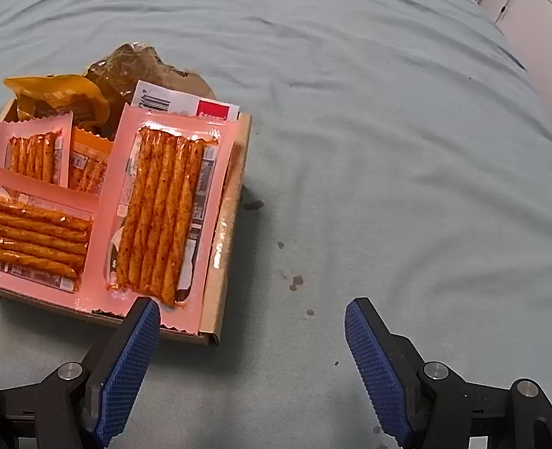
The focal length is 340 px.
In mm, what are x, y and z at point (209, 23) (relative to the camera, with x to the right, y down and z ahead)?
(-77, -242, 366)

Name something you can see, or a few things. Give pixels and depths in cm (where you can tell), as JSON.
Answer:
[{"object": "yellow pack", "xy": [58, 96], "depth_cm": 17.4}, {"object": "brown clear pack", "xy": [125, 68]}, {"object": "light blue bed sheet", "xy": [365, 87], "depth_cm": 33.6}, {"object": "shallow cardboard box", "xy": [226, 244]}]

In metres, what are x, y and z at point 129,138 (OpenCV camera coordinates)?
(-0.078, -0.046, 0.172)

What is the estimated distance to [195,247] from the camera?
0.171 metres

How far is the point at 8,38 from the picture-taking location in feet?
1.085

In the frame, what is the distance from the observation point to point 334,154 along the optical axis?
0.282m

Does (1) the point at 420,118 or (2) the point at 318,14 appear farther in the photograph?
(2) the point at 318,14

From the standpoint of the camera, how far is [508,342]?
0.216 metres

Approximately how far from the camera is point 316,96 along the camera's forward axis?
12.50 inches

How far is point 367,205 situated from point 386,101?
0.449ft

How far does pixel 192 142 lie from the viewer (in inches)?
7.07

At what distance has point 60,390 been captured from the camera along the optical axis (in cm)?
6.5

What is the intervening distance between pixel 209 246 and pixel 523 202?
0.312 meters

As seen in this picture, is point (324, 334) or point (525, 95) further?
point (525, 95)

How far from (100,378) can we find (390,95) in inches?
13.99

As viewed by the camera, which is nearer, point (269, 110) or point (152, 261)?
point (152, 261)

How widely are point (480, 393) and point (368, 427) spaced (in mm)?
133

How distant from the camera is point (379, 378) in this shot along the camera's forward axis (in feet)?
0.281
